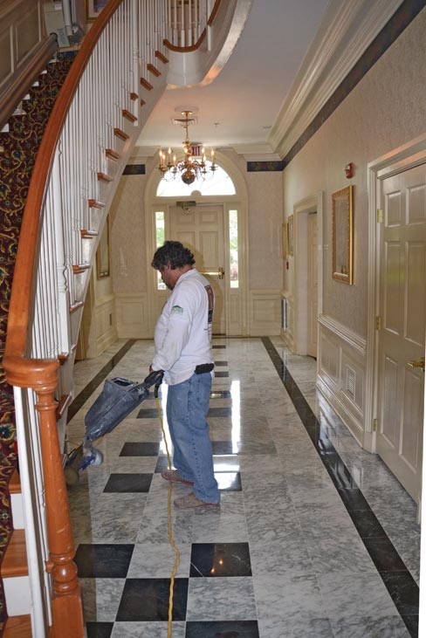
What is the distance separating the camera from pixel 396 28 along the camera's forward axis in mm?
3682

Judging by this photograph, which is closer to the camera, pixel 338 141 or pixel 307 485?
pixel 307 485

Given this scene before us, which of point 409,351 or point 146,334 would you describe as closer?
point 409,351

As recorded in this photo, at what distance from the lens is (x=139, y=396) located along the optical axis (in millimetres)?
3230

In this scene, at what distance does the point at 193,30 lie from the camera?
21.0 ft

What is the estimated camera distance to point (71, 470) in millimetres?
3781

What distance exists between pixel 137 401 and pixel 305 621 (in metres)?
1.44

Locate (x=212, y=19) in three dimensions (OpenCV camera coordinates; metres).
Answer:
(0.00, -2.98, 5.57)

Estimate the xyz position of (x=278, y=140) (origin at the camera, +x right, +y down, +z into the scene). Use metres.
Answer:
(1.04, -2.86, 8.98)

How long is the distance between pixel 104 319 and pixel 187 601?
23.4 feet

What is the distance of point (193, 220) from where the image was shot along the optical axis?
33.5 feet

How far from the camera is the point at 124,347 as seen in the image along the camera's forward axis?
9430mm

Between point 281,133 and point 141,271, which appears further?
point 141,271

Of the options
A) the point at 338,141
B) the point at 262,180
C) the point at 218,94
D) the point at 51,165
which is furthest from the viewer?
the point at 262,180

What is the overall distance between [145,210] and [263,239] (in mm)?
2203

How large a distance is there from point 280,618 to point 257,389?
13.2 ft

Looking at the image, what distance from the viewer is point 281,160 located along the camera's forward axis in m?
9.98

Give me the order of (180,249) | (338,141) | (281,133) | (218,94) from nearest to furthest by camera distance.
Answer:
(180,249)
(338,141)
(218,94)
(281,133)

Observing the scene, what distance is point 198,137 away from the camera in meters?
9.20

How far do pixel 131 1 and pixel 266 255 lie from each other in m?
6.16

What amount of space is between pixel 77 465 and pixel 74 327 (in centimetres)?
148

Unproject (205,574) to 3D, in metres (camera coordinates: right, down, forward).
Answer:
(-0.04, 1.29, 2.82)

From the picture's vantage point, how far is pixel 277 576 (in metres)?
2.78
